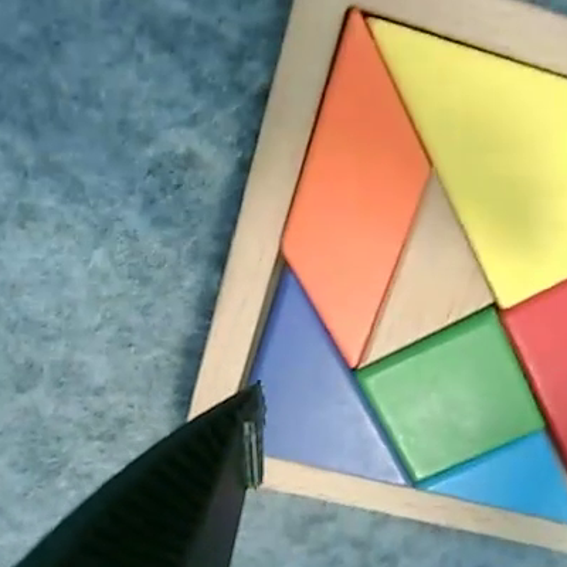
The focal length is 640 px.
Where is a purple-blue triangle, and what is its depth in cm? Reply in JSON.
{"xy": [313, 404], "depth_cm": 15.5}
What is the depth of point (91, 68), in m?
0.134
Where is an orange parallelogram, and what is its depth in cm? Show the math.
Position in the image: (357, 211)
Endpoints: (301, 173), (418, 207)
Size in pixels = sqrt((418 - 301)**2 + (207 - 173)**2) = 122 px
Real size ~ 2.6 cm
Distance from the camera = focal length * real size / size in pixels = 640 * 2.6 / 122 = 13.6 cm
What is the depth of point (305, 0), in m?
0.123
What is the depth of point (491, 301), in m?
0.146
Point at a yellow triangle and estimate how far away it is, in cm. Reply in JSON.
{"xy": [536, 156], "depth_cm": 13.4}
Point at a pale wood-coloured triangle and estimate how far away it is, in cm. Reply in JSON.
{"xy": [437, 277], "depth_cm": 14.3}
